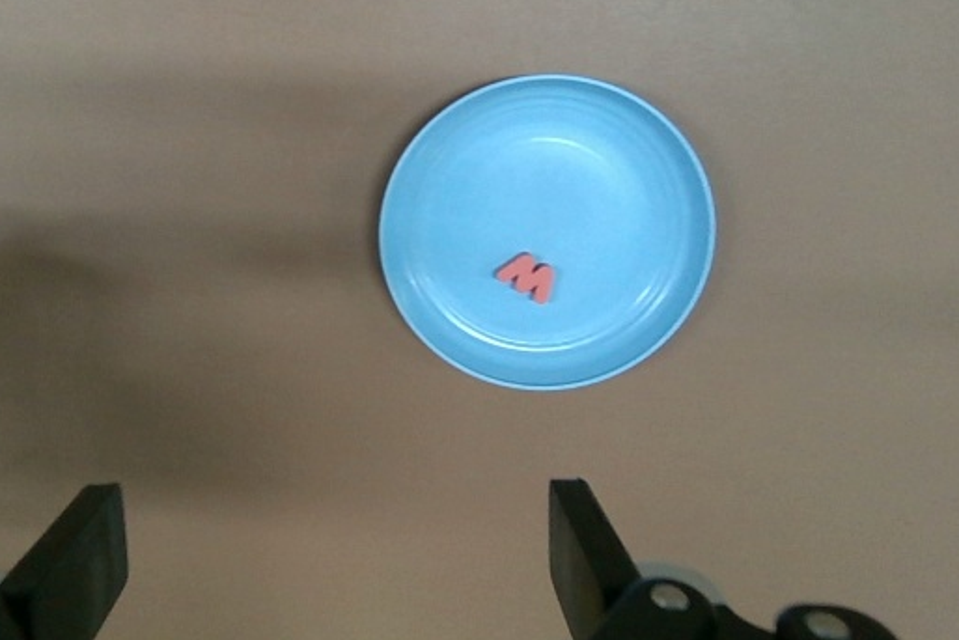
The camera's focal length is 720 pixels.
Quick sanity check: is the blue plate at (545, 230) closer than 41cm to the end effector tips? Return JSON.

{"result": true}

